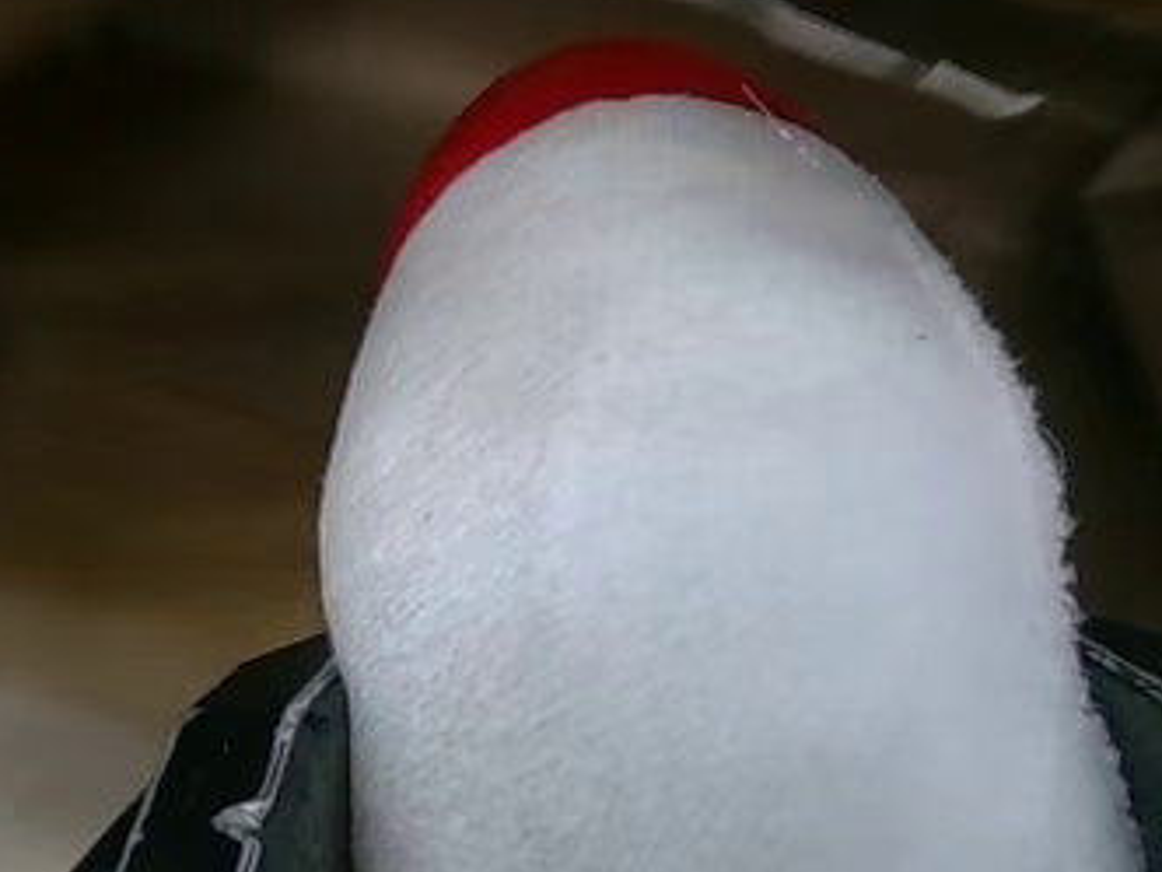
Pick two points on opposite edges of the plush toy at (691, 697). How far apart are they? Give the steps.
Real size ≈ 4.0 cm
Edges: (350, 704), (1081, 691)
Size in pixels = √((1081 − 350)² + (704 − 691)²) = 731 px
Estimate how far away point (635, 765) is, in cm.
6.8
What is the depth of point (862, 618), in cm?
6.9
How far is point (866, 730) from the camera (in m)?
0.07
